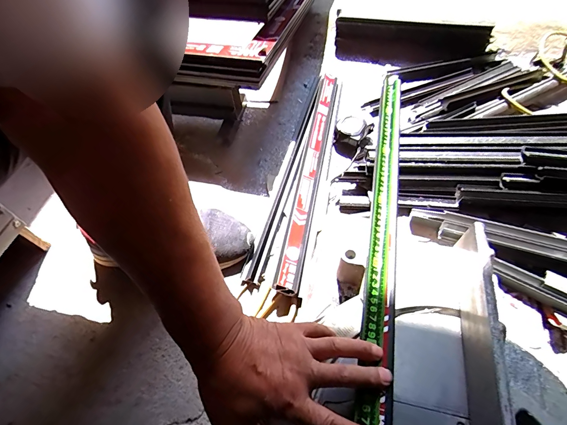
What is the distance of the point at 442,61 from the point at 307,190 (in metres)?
0.510

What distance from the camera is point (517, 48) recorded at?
2.699ft

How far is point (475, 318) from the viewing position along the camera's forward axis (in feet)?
1.247

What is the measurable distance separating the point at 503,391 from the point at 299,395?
0.178 meters

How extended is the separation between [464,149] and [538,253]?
0.222m

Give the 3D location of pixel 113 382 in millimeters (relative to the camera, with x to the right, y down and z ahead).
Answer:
(-244, 245, 467)

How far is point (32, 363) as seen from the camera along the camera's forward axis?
1.608 feet

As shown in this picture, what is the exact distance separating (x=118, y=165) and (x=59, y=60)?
0.076 m

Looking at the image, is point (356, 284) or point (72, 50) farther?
point (356, 284)

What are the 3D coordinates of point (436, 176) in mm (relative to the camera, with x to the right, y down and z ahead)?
(272, -64, 577)

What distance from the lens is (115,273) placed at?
1.821ft

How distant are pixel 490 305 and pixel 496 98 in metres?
0.577

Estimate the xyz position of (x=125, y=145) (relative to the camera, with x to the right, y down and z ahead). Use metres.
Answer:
(-0.116, -0.049, 0.237)

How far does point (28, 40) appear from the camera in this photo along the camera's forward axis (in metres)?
0.212

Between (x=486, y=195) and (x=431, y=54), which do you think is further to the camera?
(x=431, y=54)

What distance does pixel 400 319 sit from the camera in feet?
1.258

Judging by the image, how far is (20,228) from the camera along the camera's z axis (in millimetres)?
539

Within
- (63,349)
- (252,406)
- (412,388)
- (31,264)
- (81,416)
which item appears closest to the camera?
(252,406)

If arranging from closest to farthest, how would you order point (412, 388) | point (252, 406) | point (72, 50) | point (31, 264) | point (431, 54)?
point (72, 50) < point (252, 406) < point (412, 388) < point (31, 264) < point (431, 54)

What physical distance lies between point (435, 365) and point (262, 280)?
0.903 ft

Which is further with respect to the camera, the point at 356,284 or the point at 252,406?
the point at 356,284

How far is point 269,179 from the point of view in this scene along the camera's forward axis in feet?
2.161

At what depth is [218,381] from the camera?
280 mm
